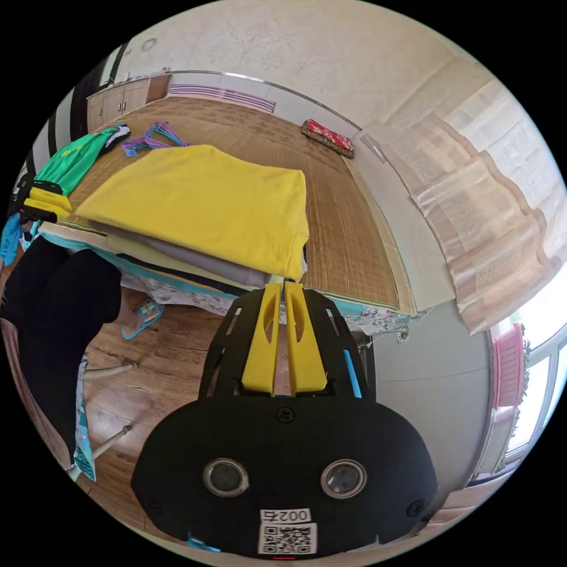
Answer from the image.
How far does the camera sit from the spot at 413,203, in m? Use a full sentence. From the viewpoint of this photo, the spot at 413,203 is 0.740m away.
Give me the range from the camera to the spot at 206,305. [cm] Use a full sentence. From where the picture was taken, the spot at 206,305 is about 53.3cm away.
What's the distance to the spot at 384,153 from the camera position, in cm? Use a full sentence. Relative to the camera, the spot at 384,153 sits at a depth of 94.3cm.
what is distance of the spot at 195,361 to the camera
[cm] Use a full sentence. Looking through the camera, the spot at 195,361 is about 68.1cm away.
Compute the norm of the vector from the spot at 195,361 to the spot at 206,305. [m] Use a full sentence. The distance from the spot at 195,361 to the spot at 206,305 is 0.364m.
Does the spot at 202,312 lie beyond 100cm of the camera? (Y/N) N.
